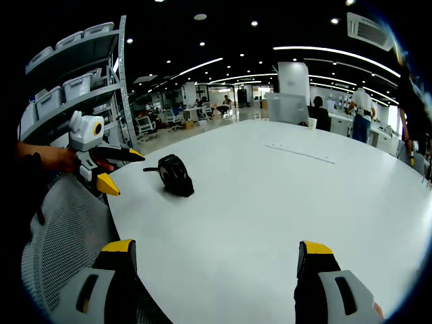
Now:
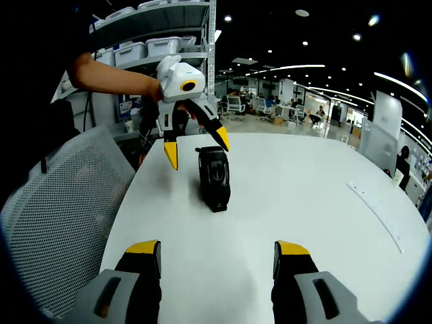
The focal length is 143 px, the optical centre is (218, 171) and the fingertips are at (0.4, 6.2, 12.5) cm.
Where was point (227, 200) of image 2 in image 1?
[192, 186]
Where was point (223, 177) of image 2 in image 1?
[183, 172]
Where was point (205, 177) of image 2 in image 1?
[171, 177]
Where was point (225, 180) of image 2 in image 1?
[185, 173]
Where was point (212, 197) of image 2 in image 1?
[181, 188]
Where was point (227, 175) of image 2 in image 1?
[185, 170]
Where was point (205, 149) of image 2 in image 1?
[163, 159]
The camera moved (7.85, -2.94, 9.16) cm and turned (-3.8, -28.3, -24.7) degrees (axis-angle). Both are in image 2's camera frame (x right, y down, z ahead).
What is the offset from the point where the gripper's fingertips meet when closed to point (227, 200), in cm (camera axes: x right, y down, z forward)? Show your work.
Match in image 1: (192, 186)
Lens distortion: small
With the camera's turn undone = (192, 186) rotated by (3.8, 28.3, 24.7) degrees = (260, 180)
Parallax in x = 260 - 227 = 33 px
Pixels from centre = 260 - 218 = 42 px
Depth = (focal length * move right - pixels from centre * move ahead) / parallax = (143 * 7.85 - 42 * 9.16) / 33 = (1122.55 - 384.72) / 33 = 737.83 / 33 = 22.4 cm
Right of the camera = (x - centre x) * depth / focal length = (227 - 218) * 22.4 / 143 = 1.4 cm
Down from the camera = (y - centre y) * depth / focal length = (200 - 171) * 22.4 / 143 = 4.5 cm
From the fingertips = (right, down, depth) - fingertips = (1.4, 4.5, 22.4) - (0.4, 6.2, 12.5) = (1.0, -1.7, 9.9) cm
Would the fingertips close on that exact spot? no
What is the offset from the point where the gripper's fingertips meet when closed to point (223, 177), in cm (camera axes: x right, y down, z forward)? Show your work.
Match in image 1: (183, 172)
Lens distortion: small
With the camera's turn undone = (183, 172) rotated by (3.8, 28.3, 24.7) degrees = (258, 163)
Parallax in x = 258 - 223 = 35 px
Pixels from centre = 258 - 218 = 40 px
Depth = (focal length * move right - pixels from centre * move ahead) / parallax = (143 * 7.85 - 40 * 9.16) / 35 = (1122.55 - 366.4) / 35 = 756.15 / 35 = 21.6 cm
Right of the camera = (x - centre x) * depth / focal length = (223 - 218) * 21.6 / 143 = 0.8 cm
Down from the camera = (y - centre y) * depth / focal length = (177 - 171) * 21.6 / 143 = 0.9 cm
From the fingertips = (right, down, depth) - fingertips = (0.8, 0.9, 21.6) - (0.4, 6.2, 12.5) = (0.4, -5.3, 9.1) cm
Would the fingertips close on that exact spot? no
